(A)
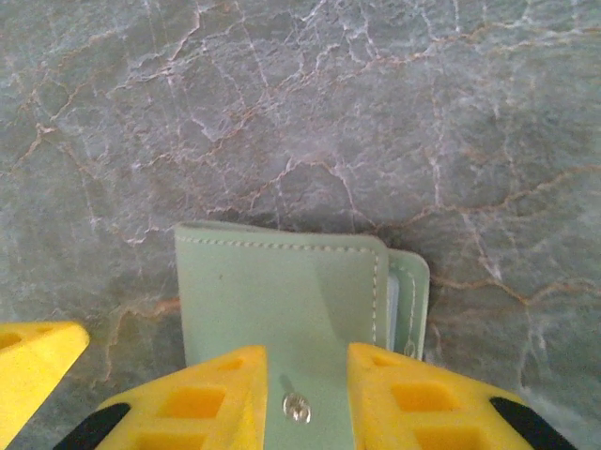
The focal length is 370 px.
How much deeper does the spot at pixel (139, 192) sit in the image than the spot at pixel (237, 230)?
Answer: roughly 4 centimeters
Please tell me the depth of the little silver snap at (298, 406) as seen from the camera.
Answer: roughly 10 centimeters
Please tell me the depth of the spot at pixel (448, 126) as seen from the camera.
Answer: roughly 9 centimeters
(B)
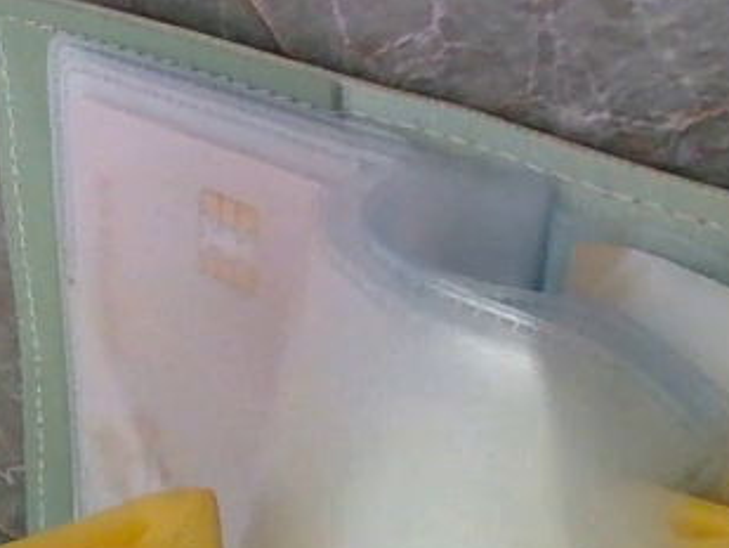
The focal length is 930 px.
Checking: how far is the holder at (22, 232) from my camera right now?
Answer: roughly 14 centimeters
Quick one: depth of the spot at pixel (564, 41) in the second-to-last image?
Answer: roughly 8 centimeters
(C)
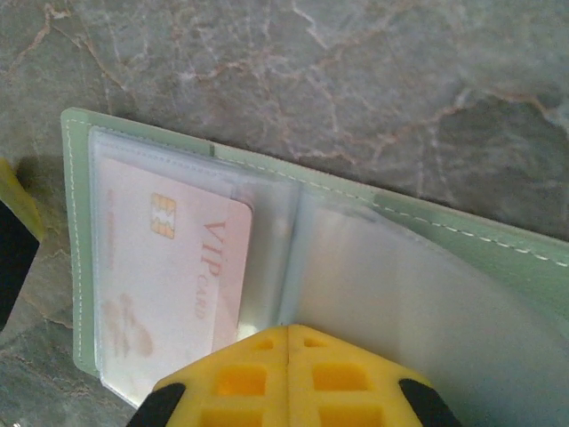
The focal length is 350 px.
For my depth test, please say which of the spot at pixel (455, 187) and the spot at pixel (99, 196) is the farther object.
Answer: the spot at pixel (99, 196)
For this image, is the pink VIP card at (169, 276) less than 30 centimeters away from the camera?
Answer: yes
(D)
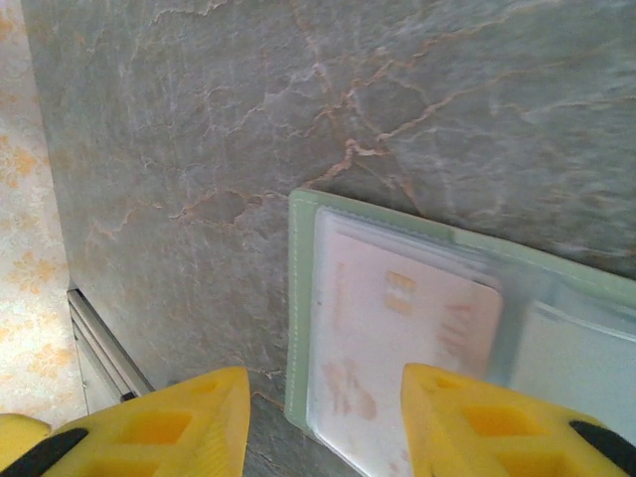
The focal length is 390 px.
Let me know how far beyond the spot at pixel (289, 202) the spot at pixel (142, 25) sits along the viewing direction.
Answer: roughly 6 centimeters
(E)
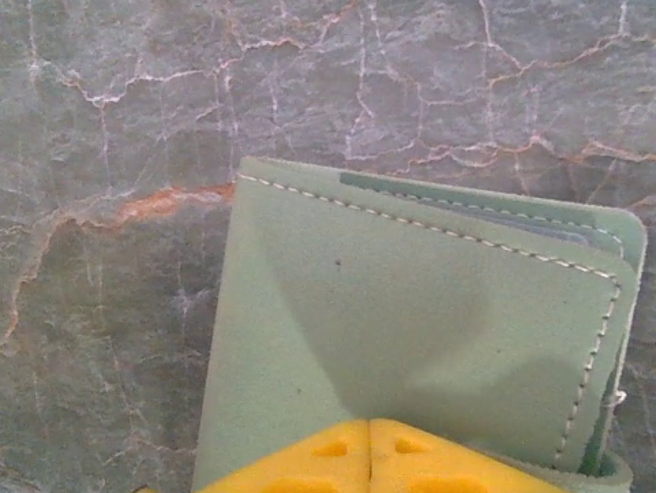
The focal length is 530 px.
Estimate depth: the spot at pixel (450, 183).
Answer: roughly 10 centimeters
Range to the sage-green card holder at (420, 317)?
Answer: roughly 9 centimeters
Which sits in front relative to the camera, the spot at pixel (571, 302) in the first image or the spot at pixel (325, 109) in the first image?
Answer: the spot at pixel (571, 302) in the first image
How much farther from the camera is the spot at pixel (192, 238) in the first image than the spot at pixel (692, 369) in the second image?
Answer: 3 centimeters
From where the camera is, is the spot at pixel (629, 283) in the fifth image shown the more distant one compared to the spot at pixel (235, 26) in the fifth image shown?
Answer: no
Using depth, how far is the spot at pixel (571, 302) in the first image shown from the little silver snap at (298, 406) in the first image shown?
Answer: roughly 7 centimeters
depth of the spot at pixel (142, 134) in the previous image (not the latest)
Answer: roughly 24 centimeters
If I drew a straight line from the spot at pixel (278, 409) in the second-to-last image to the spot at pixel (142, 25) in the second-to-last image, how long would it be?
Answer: roughly 21 centimeters
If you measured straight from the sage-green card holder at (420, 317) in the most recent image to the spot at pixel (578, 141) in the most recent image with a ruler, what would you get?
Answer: roughly 4 centimeters
